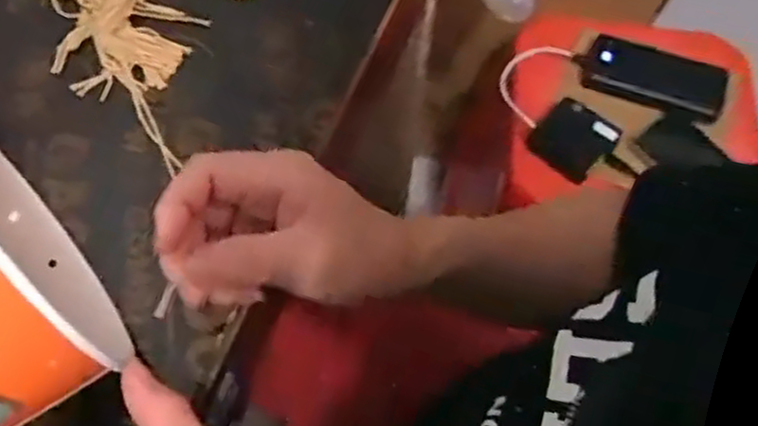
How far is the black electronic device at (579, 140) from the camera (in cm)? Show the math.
Edge pixels: (550, 108), (609, 154)
True size: about 8.4 cm
Size in the image = sqrt((609 - 550)^2 + (154 - 108)^2) = 75 px
Focal length: about 740 px
Depth = focal length * true size / size in the image = 740 * 8.4 / 75 = 82.9 cm
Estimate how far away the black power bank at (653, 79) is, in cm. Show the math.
Edge pixels: (579, 55), (725, 99)
True size: about 17.8 cm
Size in the image = sqrt((725 - 579)^2 + (99 - 55)^2) = 152 px
Depth = focal length * true size / size in the image = 740 * 17.8 / 152 = 86.7 cm
